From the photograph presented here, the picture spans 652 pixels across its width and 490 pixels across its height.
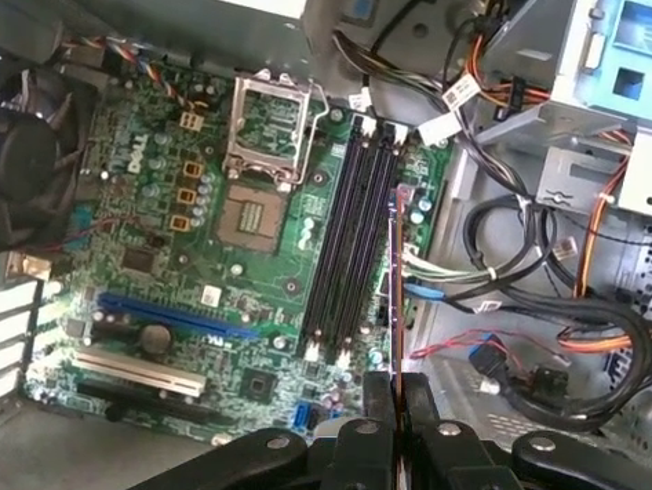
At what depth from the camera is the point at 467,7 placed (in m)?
0.356

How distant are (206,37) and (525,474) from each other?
0.267 metres

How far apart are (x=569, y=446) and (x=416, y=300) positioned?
26.7 centimetres

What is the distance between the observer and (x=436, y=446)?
107mm

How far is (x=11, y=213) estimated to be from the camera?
27.4 cm

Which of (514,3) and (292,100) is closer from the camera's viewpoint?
(514,3)

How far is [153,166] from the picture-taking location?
0.359 metres

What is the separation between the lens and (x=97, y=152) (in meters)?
0.369

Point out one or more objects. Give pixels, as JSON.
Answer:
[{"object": "ram", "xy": [396, 286]}]

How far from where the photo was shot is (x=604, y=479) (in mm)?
95

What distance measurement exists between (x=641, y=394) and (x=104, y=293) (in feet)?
1.140

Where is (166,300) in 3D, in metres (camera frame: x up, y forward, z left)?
(-0.037, 0.377, 0.108)

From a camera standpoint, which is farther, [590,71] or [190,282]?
[190,282]

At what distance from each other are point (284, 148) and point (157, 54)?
0.348ft

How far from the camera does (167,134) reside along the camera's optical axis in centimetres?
36.4

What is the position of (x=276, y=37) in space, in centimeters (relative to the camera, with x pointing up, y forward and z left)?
(9.8, 25.5, 2.3)

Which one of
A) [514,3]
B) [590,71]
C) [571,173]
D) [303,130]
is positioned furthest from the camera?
[303,130]

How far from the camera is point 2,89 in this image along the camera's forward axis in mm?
239
